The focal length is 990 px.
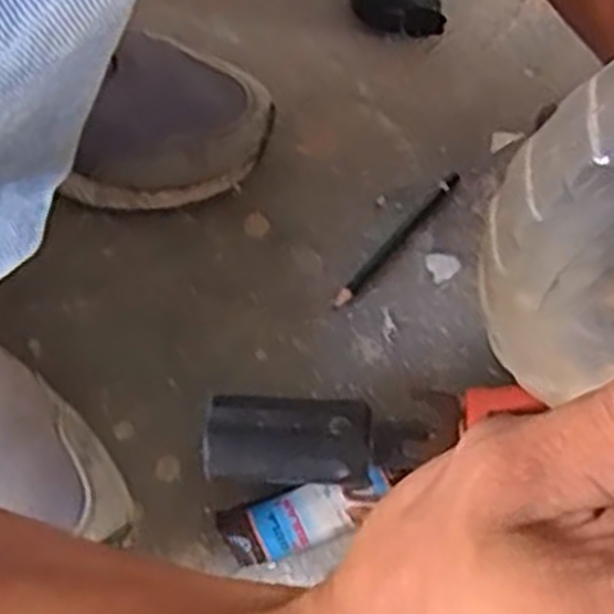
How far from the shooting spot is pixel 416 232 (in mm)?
553

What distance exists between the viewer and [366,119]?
588 millimetres

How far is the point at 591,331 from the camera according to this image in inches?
11.57

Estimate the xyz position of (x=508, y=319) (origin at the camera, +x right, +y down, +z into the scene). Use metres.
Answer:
(0.062, 0.004, 0.302)

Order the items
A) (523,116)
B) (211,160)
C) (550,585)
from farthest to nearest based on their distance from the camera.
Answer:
1. (523,116)
2. (211,160)
3. (550,585)

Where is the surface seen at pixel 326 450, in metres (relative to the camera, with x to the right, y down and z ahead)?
(0.009, 0.063, 0.438)

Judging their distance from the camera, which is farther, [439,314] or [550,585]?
[439,314]

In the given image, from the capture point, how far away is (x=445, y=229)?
1.820 ft

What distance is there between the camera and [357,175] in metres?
0.57

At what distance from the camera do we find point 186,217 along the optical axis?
559 mm

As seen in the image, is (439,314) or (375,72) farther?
(375,72)

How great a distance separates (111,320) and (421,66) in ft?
0.81

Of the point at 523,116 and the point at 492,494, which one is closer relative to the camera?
the point at 492,494

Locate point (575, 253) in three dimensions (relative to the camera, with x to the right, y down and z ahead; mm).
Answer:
(70, -14, 258)

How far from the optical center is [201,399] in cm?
51.3

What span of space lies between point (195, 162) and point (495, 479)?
0.36 meters

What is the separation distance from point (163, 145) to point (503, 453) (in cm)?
36.8

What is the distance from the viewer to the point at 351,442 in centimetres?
44.6

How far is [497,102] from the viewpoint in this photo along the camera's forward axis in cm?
59.5

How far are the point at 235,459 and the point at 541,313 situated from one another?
0.651 feet

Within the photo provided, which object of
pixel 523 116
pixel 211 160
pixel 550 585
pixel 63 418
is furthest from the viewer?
pixel 523 116

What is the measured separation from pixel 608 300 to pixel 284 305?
0.28 metres

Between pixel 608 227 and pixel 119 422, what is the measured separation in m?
0.32
